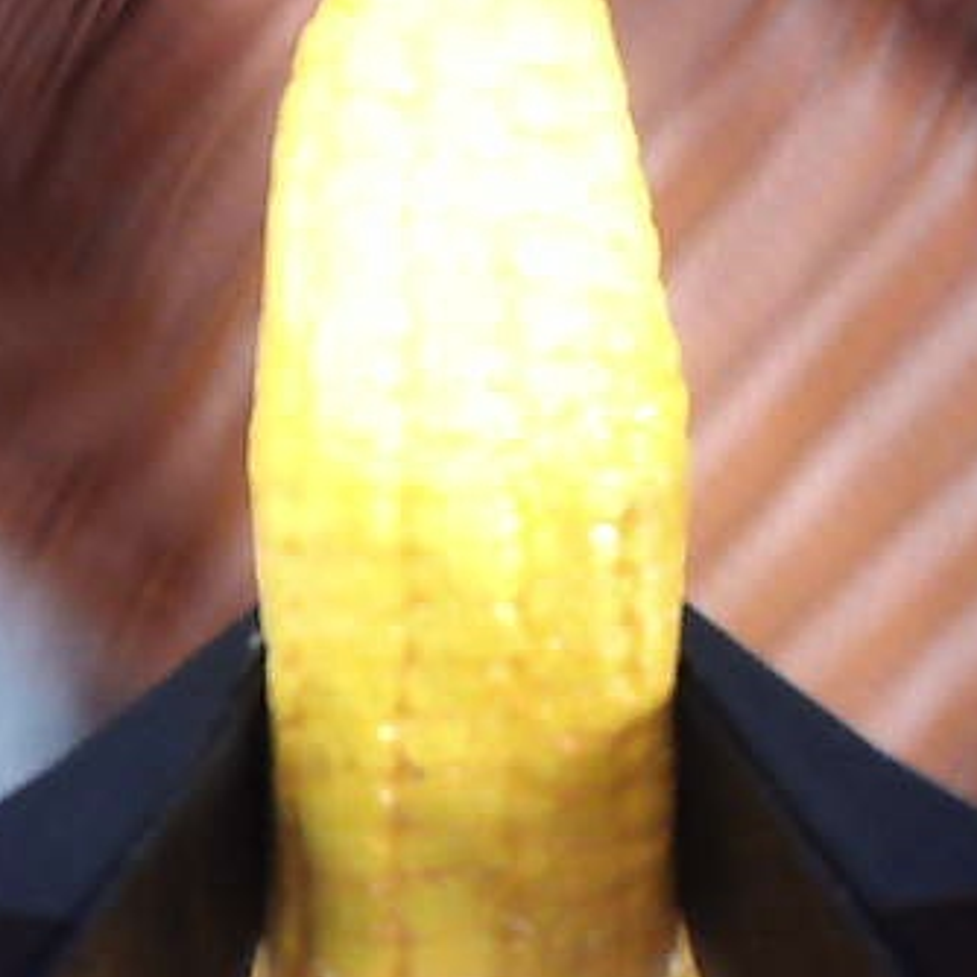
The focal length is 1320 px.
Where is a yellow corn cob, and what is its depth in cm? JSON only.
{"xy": [469, 413], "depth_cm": 9.8}
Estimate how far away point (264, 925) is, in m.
0.107
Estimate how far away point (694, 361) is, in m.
0.289
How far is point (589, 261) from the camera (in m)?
0.104
